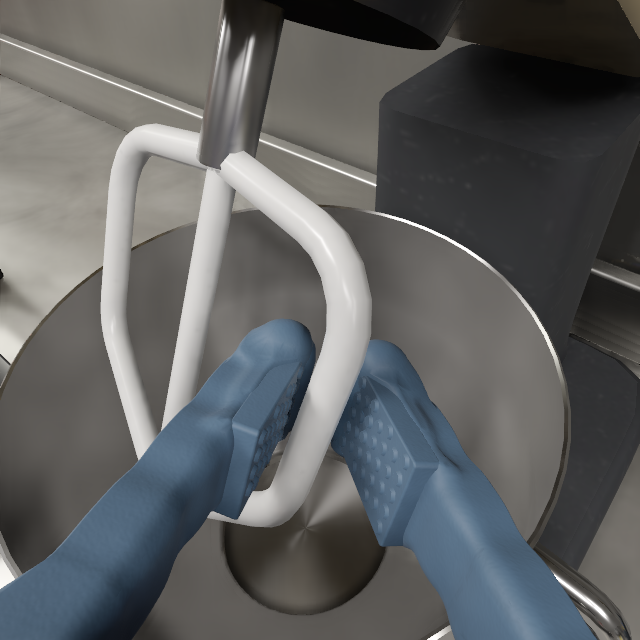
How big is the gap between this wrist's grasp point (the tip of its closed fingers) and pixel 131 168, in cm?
9.2

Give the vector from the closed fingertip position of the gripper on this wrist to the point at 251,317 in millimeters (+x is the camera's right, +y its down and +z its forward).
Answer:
(-39, -16, 172)

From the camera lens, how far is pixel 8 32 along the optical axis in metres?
0.840

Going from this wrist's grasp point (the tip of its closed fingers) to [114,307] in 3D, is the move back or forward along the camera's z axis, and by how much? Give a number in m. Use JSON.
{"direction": "forward", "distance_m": 0.051}

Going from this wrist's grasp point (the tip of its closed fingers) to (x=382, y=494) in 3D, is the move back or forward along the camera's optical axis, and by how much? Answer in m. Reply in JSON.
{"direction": "back", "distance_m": 0.028}

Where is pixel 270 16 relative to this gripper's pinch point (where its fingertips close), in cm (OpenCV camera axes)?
(-1.1, -8.0, -1.8)

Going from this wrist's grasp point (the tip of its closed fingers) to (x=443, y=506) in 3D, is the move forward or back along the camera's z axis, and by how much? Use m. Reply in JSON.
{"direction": "back", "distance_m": 0.041}

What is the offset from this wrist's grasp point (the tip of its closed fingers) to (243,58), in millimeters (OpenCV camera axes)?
(-17, -72, -17)

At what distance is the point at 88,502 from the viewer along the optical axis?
23.9cm

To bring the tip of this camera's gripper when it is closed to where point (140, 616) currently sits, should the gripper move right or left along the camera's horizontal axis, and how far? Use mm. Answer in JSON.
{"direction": "left", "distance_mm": 25}

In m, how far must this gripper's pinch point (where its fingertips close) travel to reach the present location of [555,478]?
0.081

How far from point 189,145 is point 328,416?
0.077 m

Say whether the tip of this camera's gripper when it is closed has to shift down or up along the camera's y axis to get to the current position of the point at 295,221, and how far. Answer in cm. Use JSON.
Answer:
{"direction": "up", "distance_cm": 3.5}

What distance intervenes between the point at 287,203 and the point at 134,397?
0.332ft

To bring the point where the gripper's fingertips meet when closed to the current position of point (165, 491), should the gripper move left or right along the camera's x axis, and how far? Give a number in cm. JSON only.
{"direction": "left", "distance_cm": 2.3}

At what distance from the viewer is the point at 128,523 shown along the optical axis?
0.235ft

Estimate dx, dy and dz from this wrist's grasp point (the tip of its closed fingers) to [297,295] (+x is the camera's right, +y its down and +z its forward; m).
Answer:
(-0.013, -0.028, 0.169)

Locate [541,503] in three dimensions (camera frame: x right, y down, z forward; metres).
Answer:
(0.071, 0.059, 0.175)

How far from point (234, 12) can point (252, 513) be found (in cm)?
11.4

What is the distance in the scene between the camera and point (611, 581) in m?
0.315
